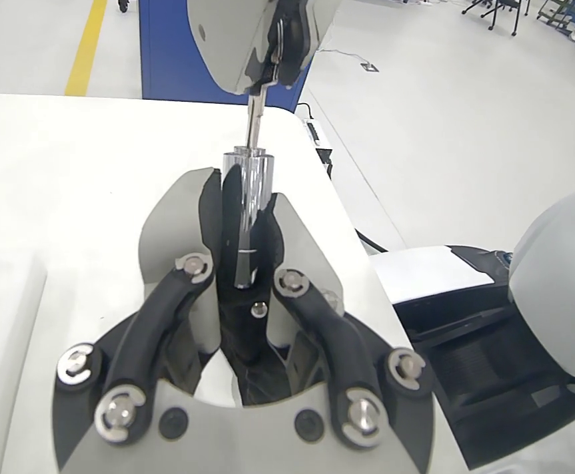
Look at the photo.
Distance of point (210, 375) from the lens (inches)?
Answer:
roughly 12.4 inches
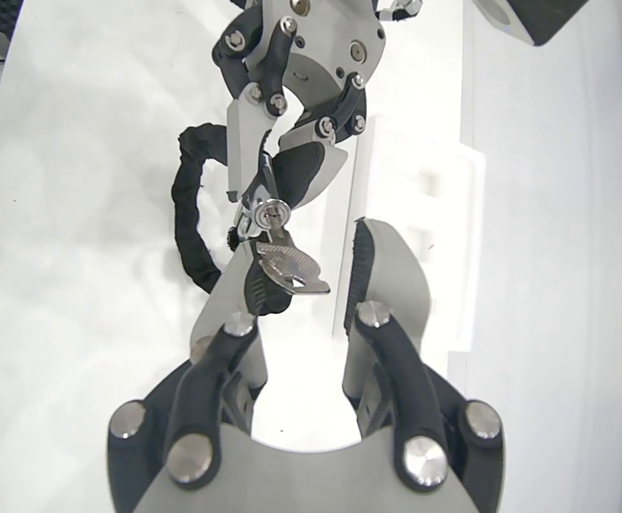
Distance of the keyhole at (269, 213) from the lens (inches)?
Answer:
roughly 6.0 inches
